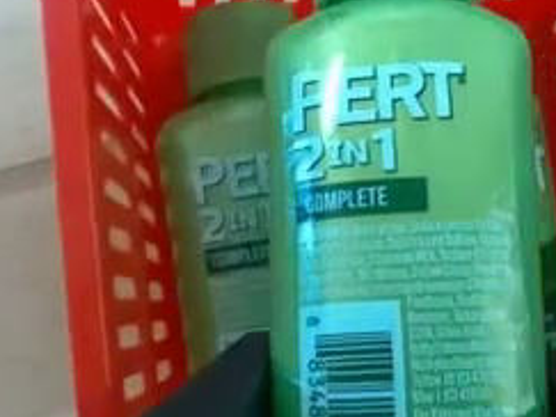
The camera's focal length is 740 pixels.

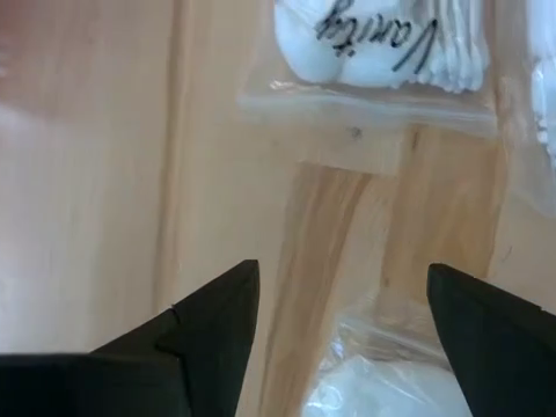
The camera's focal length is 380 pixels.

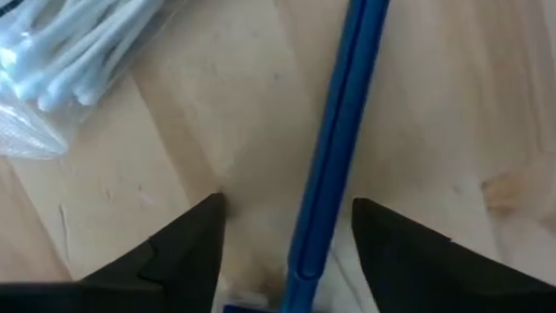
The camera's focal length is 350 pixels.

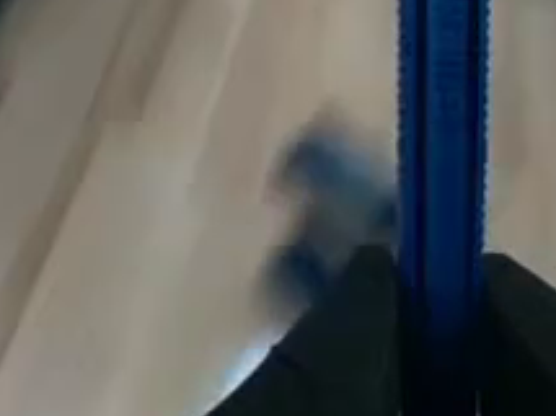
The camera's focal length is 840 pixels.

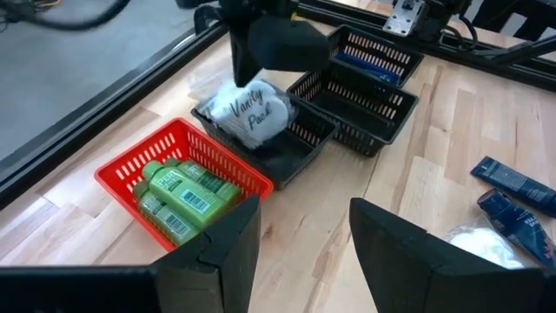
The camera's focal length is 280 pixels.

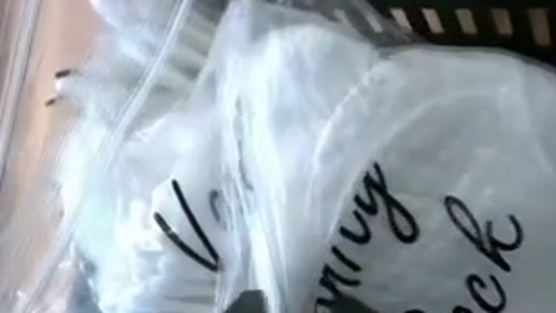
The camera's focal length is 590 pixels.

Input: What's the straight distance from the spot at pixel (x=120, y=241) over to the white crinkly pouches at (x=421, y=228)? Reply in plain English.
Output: distance from the spot at pixel (x=120, y=241) to the white crinkly pouches at (x=421, y=228) is roughly 0.064 metres
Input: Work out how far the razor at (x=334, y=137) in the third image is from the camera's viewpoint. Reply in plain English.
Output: The distance between the lens and the razor at (x=334, y=137) in the third image is 0.098 metres.
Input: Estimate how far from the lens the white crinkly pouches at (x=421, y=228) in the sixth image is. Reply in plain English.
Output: Relative to the camera, the white crinkly pouches at (x=421, y=228) in the sixth image sits at a depth of 0.104 metres.
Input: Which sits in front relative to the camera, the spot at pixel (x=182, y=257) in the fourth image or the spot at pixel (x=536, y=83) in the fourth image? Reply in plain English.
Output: Comparing the spot at pixel (x=182, y=257) in the fourth image and the spot at pixel (x=536, y=83) in the fourth image, the smaller distance from the camera belongs to the spot at pixel (x=182, y=257) in the fourth image.
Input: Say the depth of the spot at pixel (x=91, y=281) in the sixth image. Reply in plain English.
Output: Relative to the camera, the spot at pixel (x=91, y=281) in the sixth image sits at a depth of 0.132 metres.
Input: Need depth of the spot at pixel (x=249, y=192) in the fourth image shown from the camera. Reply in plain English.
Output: The spot at pixel (x=249, y=192) in the fourth image shown is at a depth of 0.394 metres.
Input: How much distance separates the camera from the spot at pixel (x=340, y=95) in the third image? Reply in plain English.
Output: The camera is separated from the spot at pixel (x=340, y=95) in the third image by 0.097 metres.
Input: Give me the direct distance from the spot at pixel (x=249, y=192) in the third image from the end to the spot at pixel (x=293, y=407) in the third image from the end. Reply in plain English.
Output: The real-world distance between the spot at pixel (x=249, y=192) in the third image from the end and the spot at pixel (x=293, y=407) in the third image from the end is approximately 0.328 metres.
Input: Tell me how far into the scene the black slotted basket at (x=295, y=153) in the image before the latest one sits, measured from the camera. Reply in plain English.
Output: The z-distance from the camera to the black slotted basket at (x=295, y=153) in the image before the latest one is 0.385 metres.
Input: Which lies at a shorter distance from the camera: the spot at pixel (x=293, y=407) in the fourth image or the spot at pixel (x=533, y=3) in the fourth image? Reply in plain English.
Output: Of the spot at pixel (x=293, y=407) in the fourth image and the spot at pixel (x=533, y=3) in the fourth image, the shallower in depth is the spot at pixel (x=293, y=407) in the fourth image.
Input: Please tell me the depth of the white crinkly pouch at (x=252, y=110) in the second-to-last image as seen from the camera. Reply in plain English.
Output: The camera sees the white crinkly pouch at (x=252, y=110) in the second-to-last image at a depth of 0.349 metres.
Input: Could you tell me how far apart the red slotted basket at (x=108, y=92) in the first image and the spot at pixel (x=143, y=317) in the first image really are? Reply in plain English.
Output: The real-world distance between the red slotted basket at (x=108, y=92) in the first image and the spot at pixel (x=143, y=317) in the first image is approximately 0.034 metres.
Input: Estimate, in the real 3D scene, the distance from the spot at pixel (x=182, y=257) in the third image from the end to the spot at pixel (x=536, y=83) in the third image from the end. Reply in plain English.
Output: The segment joining the spot at pixel (x=182, y=257) in the third image from the end and the spot at pixel (x=536, y=83) in the third image from the end has a length of 0.277 metres.
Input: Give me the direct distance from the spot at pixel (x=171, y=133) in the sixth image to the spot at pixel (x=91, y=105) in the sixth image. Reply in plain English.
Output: Taking depth into account, the spot at pixel (x=171, y=133) in the sixth image and the spot at pixel (x=91, y=105) in the sixth image are 0.024 metres apart.
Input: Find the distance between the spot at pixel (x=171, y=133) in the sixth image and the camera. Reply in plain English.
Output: Along the camera's viewing axis, the spot at pixel (x=171, y=133) in the sixth image is 0.127 metres out.
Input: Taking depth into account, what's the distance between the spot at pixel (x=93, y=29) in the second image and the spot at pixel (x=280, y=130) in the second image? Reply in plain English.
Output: The spot at pixel (x=93, y=29) in the second image and the spot at pixel (x=280, y=130) in the second image are 0.095 metres apart.
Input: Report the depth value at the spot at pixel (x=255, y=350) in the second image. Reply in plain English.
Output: The z-distance from the camera to the spot at pixel (x=255, y=350) in the second image is 0.170 metres.
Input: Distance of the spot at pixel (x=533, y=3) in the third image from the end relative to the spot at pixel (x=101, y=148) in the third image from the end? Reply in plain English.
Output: The direct distance between the spot at pixel (x=101, y=148) in the third image from the end and the spot at pixel (x=533, y=3) in the third image from the end works out to 0.342 metres.
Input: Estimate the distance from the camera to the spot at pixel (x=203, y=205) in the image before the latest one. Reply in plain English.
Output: Looking through the camera, the spot at pixel (x=203, y=205) in the image before the latest one is about 0.274 metres away.
